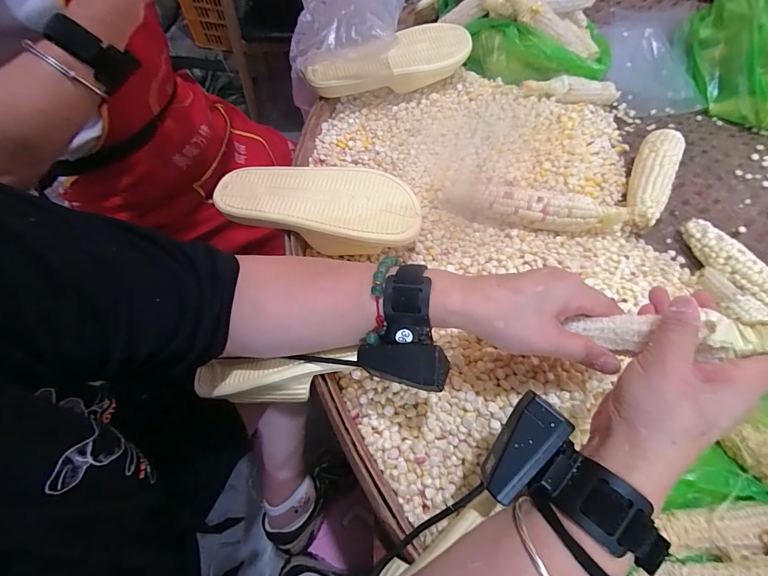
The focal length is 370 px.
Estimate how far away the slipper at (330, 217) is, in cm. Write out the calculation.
Edges: (214, 206), (421, 207)
Actual size parallel to the image plane ≈ 25.1 cm
Size in the image = √((421 − 214)² + (207 − 206)²) = 207 px
Depth = focal length × actual size ÷ size in the image = 370 × 25.1 ÷ 207 = 44.9 cm
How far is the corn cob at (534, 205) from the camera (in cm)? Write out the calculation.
Edges: (439, 198), (625, 221)
Actual size parallel to the image plane ≈ 23.7 cm
Size in the image = √((625 − 439)² + (221 − 198)²) = 187 px
Depth = focal length × actual size ÷ size in the image = 370 × 23.7 ÷ 187 = 46.9 cm
